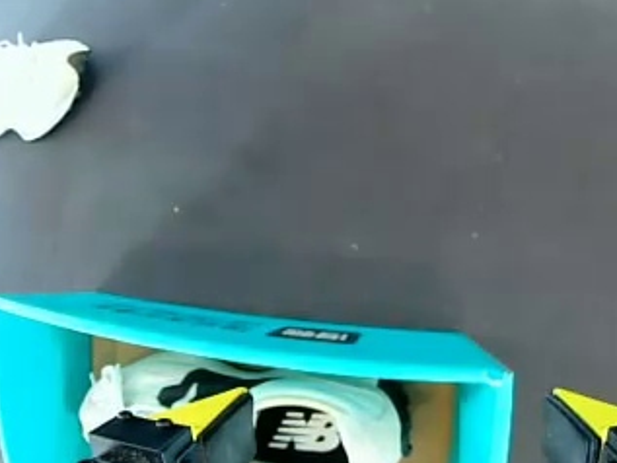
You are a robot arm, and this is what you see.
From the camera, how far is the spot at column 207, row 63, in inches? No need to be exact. 15 inches
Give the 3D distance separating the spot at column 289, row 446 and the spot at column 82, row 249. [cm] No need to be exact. 29 centimetres
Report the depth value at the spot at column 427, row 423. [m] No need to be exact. 0.30 metres
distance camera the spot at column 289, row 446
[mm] 279 millimetres
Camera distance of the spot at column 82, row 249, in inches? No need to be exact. 16 inches
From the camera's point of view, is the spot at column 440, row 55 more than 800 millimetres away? no
